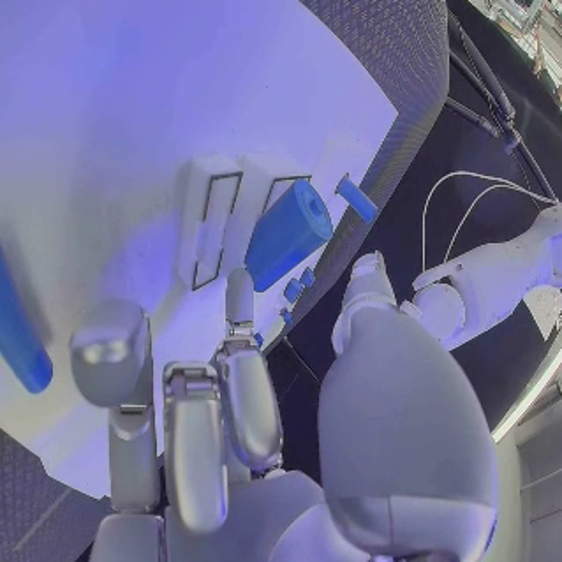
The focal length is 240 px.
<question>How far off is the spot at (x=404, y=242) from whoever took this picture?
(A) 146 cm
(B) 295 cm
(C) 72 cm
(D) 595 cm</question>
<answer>C</answer>
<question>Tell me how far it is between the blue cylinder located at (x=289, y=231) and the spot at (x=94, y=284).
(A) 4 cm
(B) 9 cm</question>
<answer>B</answer>
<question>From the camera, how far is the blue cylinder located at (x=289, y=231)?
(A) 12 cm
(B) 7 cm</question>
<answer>A</answer>
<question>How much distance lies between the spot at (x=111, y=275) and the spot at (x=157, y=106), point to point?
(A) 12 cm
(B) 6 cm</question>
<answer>B</answer>
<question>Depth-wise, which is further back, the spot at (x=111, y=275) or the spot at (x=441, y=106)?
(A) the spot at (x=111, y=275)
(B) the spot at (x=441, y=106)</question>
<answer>B</answer>
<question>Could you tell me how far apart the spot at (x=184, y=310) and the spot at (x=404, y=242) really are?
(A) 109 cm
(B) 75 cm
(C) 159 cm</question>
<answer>B</answer>
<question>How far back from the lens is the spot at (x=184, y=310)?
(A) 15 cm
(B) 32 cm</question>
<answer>A</answer>
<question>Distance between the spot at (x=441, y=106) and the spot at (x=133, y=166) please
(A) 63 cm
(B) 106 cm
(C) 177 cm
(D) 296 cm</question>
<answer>A</answer>
